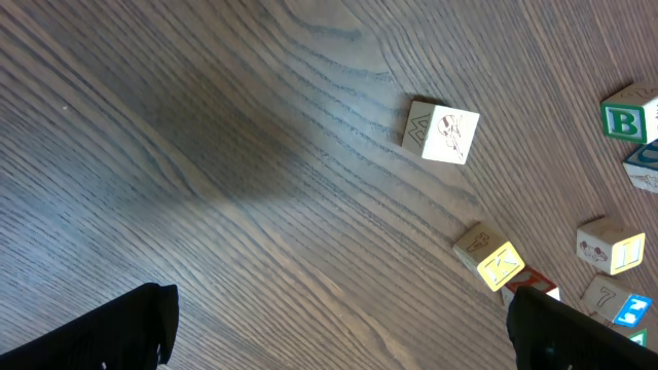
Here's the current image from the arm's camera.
Q: In the camera view, which side of the yellow-faced cube @ <485, 251>, right or left, faces toward the gripper? Answer in JSON.
A: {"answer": "left"}
Q: With columns numbered from the left edge, is the column shift that would bring the yellow-faced cube @ <485, 251> to the centre negative or positive? Answer in JSON.
A: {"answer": "negative"}
Q: Which of the yellow-faced cube @ <485, 251> or the white cube @ <439, 133> would a wiper moving downward from the image's top border reach sooner? Answer in JSON.
A: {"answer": "the white cube"}
